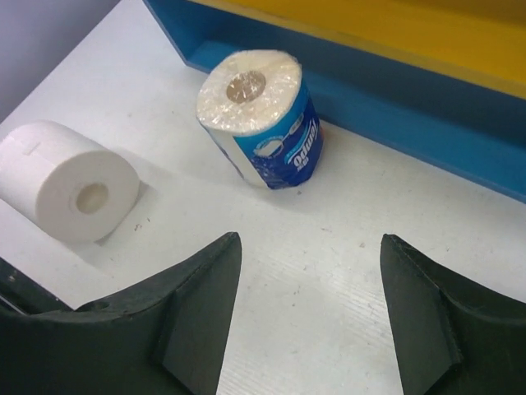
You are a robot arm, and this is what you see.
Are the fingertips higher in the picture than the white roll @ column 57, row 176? No.
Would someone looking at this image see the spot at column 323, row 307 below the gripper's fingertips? Yes.
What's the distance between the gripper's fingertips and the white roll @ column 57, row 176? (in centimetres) That's about 32.2 centimetres.
